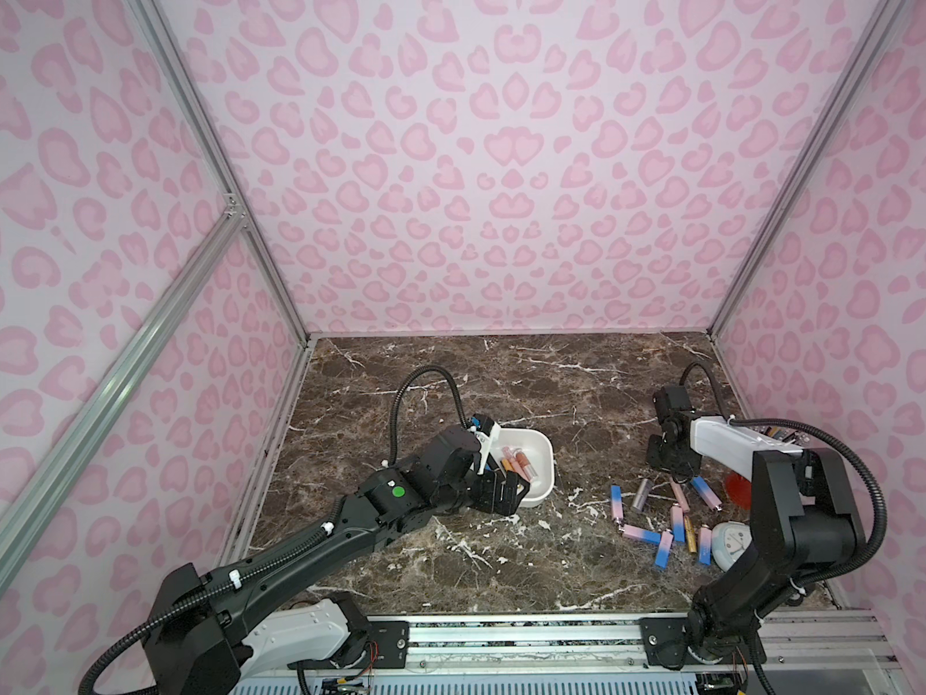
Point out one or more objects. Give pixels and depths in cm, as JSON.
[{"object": "aluminium corner frame post", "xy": [215, 147], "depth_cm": 85.0}, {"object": "diagonal aluminium frame bar", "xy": [149, 336], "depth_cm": 68.9}, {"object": "aluminium base rail", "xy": [819, 641], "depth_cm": 77.1}]
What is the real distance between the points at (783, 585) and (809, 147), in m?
0.834
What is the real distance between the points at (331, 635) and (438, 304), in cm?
81.6
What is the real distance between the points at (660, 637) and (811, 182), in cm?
94.9
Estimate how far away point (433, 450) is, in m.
0.579
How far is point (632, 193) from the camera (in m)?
0.969
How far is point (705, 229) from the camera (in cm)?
103.7
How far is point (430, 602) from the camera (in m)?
0.800
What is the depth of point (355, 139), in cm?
88.3
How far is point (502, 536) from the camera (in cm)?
87.4
